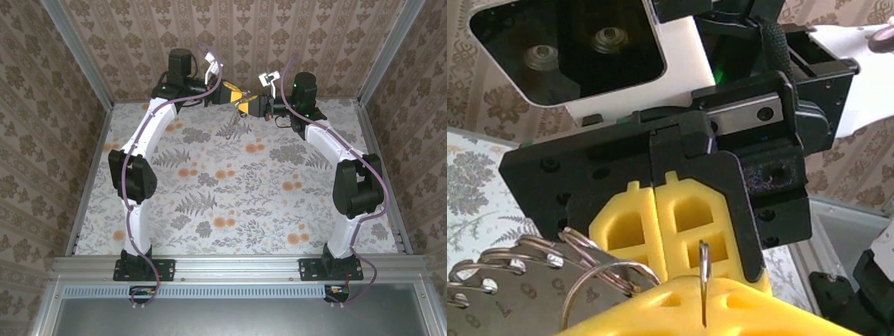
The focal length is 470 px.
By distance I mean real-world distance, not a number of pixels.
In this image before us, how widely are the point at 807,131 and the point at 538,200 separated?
145mm

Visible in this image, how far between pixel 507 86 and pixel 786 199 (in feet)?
2.056

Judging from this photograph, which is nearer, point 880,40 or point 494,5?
point 494,5

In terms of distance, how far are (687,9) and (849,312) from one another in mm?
585

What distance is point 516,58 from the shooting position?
0.117 m

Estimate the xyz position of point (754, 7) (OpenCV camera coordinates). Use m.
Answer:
(0.039, -0.075, 0.211)

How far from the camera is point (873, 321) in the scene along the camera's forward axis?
1.897 ft

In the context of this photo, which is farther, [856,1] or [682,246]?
[856,1]

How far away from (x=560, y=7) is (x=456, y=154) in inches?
23.16

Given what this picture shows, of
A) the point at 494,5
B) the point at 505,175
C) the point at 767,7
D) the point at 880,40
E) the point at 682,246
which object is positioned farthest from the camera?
the point at 880,40

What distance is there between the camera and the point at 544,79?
0.125 metres

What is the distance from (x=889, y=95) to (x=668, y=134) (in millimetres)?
201

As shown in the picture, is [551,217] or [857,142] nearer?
[551,217]

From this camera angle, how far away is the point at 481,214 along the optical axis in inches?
22.48

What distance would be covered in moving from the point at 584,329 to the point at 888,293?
0.556 m

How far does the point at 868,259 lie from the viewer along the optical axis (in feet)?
1.876

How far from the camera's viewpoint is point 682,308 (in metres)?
0.079

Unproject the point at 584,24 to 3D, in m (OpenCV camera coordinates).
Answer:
(-0.021, -0.035, 0.111)

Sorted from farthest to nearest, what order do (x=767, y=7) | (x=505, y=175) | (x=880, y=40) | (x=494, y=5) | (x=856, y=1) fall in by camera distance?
1. (x=856, y=1)
2. (x=880, y=40)
3. (x=767, y=7)
4. (x=505, y=175)
5. (x=494, y=5)

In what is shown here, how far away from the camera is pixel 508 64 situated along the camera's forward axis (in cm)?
11.9

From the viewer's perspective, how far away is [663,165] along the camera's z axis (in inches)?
5.45

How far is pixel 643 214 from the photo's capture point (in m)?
0.131

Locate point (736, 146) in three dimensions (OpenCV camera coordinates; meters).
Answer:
(0.024, -0.008, 0.168)
